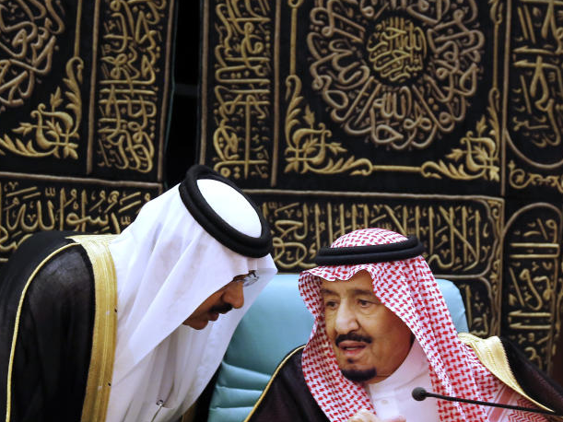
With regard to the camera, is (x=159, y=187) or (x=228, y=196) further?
(x=159, y=187)

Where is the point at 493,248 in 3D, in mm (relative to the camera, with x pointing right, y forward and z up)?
(864, 3735, -152)

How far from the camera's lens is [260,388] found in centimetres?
284

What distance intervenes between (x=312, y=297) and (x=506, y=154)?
5.19 feet

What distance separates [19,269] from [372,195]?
1.65 m

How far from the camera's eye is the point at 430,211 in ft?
12.2

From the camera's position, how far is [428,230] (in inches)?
146

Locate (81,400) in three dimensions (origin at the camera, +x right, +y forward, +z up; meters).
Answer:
(-0.54, 2.42, -0.51)

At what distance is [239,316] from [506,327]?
4.92 ft

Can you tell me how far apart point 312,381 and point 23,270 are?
85cm

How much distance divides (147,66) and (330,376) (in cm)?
156

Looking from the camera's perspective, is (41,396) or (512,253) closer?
(41,396)

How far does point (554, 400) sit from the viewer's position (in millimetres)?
2466

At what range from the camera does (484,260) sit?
12.2 feet

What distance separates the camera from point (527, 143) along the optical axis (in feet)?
12.6

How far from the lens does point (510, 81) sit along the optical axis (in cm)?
383

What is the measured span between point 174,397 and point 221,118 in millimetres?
1328

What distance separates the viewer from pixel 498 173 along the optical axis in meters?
3.79

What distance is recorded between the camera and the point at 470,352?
2.51 m

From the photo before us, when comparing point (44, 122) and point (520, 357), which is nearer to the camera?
point (520, 357)

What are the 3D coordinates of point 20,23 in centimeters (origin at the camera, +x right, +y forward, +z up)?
(-98, 338, 70)
